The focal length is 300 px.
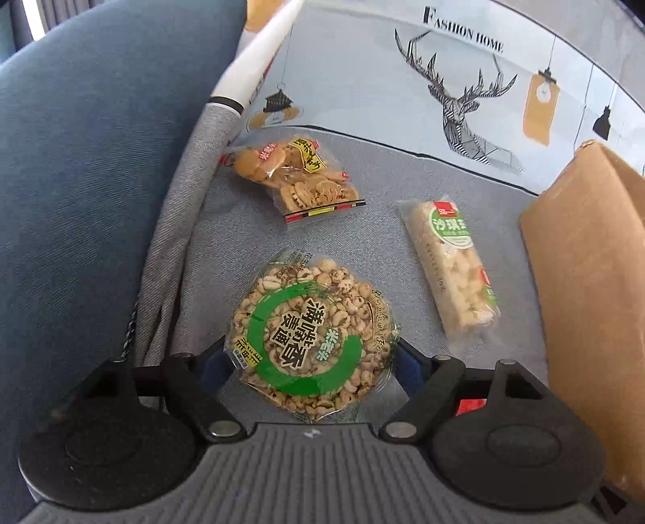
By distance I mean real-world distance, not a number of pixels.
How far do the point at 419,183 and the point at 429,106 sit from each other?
6.11 inches

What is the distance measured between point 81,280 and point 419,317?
203 millimetres

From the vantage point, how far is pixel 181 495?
0.039 m

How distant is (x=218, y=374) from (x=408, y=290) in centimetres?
15.0

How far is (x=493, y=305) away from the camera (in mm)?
188

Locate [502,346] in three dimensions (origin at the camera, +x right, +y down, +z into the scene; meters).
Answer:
(0.151, 0.061, 0.200)

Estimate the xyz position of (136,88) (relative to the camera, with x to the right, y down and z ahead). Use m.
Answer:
(-0.093, -0.094, 0.114)

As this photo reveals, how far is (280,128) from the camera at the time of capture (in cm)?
27.2

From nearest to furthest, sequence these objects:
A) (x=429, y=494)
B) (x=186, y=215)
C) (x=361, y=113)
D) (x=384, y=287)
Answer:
1. (x=429, y=494)
2. (x=186, y=215)
3. (x=384, y=287)
4. (x=361, y=113)

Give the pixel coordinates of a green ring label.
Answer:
[312,338]

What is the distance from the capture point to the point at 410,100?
0.328 metres

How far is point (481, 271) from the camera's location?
0.198 metres

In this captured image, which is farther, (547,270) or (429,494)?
(547,270)

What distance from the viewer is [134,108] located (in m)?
0.114

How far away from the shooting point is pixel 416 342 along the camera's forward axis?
7.64 inches

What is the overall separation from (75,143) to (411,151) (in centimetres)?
29.2

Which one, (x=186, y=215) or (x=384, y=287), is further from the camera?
(x=384, y=287)

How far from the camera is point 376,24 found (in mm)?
288
